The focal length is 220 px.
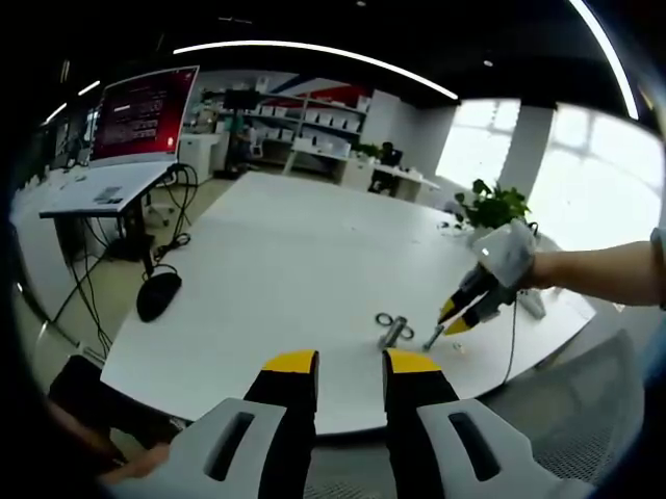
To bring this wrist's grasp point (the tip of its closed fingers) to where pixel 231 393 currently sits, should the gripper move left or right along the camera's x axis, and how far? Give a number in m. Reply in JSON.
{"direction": "left", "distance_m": 0.141}

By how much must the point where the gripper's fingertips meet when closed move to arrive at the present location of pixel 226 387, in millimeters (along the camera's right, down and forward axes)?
(-150, 120, 87)

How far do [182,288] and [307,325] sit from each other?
243mm

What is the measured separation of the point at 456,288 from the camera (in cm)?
57.1

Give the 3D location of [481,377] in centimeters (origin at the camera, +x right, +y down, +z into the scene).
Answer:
(25.3, 23.3, 30.6)

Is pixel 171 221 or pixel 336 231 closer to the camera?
pixel 336 231

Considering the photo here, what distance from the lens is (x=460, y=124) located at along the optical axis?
3476mm

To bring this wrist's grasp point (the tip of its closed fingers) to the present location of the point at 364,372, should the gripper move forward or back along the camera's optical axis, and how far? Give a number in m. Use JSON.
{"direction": "forward", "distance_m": 0.166}

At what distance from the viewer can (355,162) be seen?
10.172ft

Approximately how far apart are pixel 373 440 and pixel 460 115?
5.087 m

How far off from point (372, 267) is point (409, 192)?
11.044ft

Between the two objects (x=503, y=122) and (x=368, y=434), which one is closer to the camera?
(x=368, y=434)

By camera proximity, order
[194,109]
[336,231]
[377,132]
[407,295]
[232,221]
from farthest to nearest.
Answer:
[377,132], [194,109], [336,231], [232,221], [407,295]

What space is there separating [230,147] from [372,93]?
389.1 cm

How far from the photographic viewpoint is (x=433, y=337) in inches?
13.88

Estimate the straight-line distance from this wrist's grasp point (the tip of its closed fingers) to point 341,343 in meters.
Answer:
0.225

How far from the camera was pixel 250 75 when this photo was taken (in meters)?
3.843

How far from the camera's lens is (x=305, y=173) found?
4.630 metres

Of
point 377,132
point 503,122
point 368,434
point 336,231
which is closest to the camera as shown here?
point 368,434

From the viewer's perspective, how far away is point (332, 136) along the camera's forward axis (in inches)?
200.35

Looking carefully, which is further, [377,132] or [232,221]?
[377,132]

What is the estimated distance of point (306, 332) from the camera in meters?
0.333

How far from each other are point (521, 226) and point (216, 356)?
433mm

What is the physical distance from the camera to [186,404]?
0.166 metres

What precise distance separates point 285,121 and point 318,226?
529.5 cm

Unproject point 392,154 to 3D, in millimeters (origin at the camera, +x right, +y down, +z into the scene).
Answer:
(893, -1904, 3866)

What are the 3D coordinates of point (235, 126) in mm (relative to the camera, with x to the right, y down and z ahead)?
(-2011, -2313, 3145)
